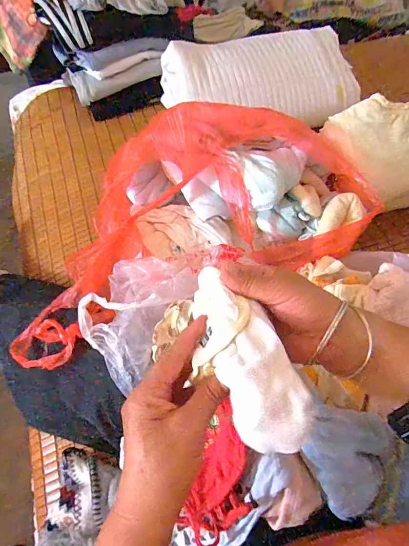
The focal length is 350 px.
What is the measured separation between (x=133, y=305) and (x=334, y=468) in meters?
0.265

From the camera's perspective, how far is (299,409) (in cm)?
24.8

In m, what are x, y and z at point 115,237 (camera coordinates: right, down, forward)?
(-0.138, -0.055, 0.553)

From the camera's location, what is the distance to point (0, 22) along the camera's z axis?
94.2cm

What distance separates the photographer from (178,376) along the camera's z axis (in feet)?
0.919

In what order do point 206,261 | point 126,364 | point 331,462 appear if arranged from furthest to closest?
point 206,261
point 126,364
point 331,462

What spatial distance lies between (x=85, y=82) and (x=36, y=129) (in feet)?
0.644

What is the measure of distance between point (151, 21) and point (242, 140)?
1.558 feet

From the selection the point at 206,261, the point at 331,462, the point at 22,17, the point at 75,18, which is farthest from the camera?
the point at 22,17

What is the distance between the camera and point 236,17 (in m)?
0.979

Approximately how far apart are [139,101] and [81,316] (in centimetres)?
65.2

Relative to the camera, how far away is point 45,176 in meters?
0.825

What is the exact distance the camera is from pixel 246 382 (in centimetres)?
25.1

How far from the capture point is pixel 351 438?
0.343 metres

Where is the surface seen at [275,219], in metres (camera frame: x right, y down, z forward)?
(0.109, -0.084, 0.550)

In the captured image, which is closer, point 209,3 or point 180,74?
point 180,74

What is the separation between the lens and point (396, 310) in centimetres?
39.8

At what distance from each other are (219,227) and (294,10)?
3.725 ft

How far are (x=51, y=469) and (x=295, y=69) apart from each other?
0.902 m

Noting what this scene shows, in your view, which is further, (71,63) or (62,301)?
(71,63)

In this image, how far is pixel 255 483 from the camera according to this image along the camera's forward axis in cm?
34.9

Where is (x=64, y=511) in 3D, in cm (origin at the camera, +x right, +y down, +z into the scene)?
(-19.2, 32.7, 48.7)
